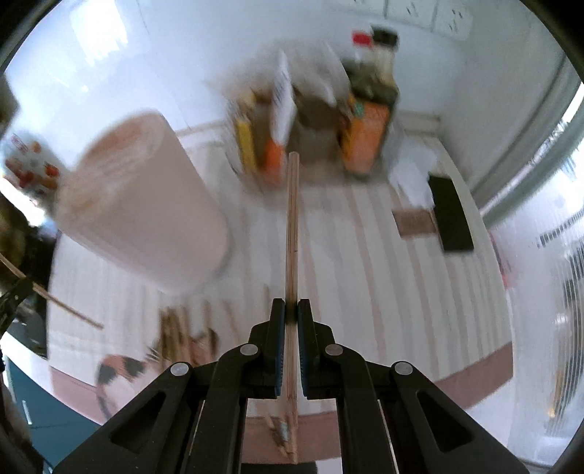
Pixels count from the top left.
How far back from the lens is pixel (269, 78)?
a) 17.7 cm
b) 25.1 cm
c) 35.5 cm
b)
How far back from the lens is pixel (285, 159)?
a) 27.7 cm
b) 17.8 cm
a)
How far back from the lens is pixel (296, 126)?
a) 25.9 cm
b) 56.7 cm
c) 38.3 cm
a)
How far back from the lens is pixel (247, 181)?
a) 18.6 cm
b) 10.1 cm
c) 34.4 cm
c)
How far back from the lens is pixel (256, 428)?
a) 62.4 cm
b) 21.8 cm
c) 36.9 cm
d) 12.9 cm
b)
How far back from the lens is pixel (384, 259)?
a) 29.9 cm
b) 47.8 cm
a)
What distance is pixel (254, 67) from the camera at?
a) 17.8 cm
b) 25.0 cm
b)
